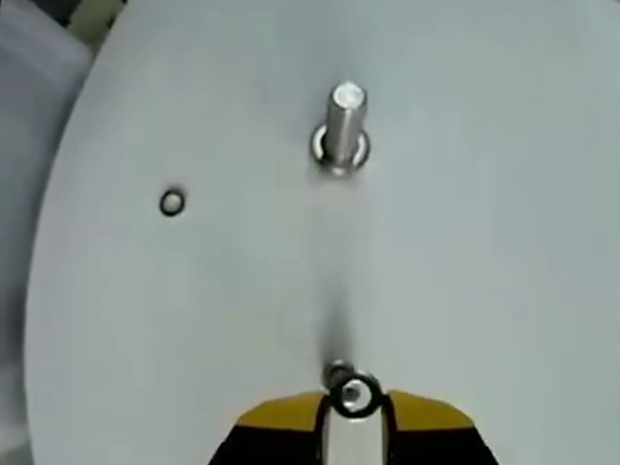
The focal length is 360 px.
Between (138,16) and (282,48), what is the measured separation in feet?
0.540

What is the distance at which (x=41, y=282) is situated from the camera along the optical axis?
205 mm

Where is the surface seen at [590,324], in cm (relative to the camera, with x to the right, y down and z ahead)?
(19.9, 6.6, 19.2)

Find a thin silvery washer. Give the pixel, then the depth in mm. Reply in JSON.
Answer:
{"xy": [356, 398], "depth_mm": 119}

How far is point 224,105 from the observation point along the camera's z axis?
0.239m

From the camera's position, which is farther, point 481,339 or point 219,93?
point 219,93

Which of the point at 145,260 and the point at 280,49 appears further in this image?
the point at 280,49

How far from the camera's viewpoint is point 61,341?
7.62 inches

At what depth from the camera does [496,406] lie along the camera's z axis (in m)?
0.180

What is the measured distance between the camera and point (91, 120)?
241mm

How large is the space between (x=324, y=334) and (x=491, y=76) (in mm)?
240

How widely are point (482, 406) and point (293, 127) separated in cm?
21.7

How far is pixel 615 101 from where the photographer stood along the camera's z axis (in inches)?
9.84

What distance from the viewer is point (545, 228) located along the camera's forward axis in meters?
0.212

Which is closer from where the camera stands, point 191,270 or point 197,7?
point 191,270

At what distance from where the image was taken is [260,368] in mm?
191

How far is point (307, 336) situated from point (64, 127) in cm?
26.3

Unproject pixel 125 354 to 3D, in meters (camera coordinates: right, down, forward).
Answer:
(-0.116, 0.074, 0.192)
